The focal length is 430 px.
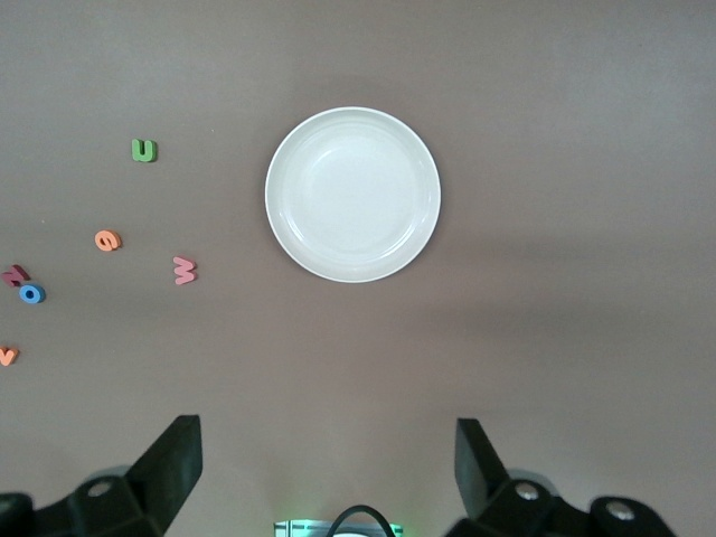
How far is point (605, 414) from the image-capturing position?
1.966 feet

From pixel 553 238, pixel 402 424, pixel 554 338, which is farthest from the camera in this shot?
pixel 402 424

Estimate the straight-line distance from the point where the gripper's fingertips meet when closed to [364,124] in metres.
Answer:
0.39

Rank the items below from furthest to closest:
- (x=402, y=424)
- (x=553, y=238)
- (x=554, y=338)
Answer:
(x=402, y=424), (x=554, y=338), (x=553, y=238)

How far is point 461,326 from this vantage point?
0.56 meters

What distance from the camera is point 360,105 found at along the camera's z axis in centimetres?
48.5

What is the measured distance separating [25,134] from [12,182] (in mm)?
61

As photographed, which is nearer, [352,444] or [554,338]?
[554,338]

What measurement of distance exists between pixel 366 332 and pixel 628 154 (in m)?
0.38

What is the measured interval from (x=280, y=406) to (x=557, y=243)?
0.42 m

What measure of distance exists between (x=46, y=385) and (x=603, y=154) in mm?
777

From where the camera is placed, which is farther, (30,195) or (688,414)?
(688,414)

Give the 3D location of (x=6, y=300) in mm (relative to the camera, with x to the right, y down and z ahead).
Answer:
(-456, 39, 551)

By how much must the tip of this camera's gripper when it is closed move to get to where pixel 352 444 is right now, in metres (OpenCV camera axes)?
(0.000, 0.189, 0.452)

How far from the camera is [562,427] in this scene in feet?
1.99

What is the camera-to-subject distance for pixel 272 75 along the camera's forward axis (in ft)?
1.56

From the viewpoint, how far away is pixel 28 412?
60.1cm

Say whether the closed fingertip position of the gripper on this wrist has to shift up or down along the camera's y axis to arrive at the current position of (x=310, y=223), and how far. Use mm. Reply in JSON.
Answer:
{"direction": "up", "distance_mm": 116}

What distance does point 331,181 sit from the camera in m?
0.50

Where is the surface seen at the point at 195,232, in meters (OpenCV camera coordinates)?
(-0.202, -0.046, 0.526)

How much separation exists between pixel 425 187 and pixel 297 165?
0.15 meters

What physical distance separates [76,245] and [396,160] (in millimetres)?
405

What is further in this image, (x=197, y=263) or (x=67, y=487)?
(x=67, y=487)

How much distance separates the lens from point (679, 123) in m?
0.49

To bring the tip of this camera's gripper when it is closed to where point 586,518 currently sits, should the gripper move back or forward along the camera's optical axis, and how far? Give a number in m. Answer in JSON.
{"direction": "back", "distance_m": 0.064}

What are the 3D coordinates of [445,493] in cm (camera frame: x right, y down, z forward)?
(12.7, 33.3, 64.1)

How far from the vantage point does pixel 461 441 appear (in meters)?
0.14
